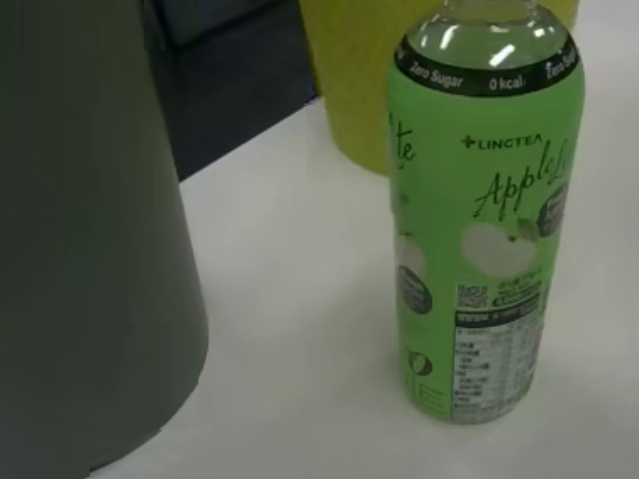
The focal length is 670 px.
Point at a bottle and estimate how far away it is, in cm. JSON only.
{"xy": [485, 112], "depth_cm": 18.7}
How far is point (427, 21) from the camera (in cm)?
19.4
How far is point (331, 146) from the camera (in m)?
0.465
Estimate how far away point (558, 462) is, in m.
0.290
